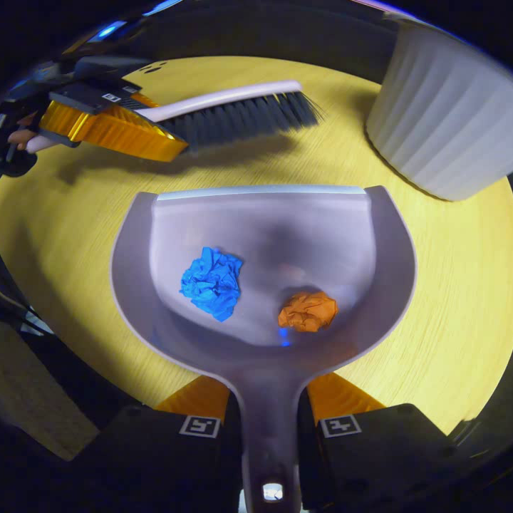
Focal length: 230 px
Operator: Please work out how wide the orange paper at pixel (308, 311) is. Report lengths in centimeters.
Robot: It's about 4.1 cm across.
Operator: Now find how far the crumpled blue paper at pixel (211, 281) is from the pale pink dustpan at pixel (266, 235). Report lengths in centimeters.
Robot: Looks like 5.8 cm.
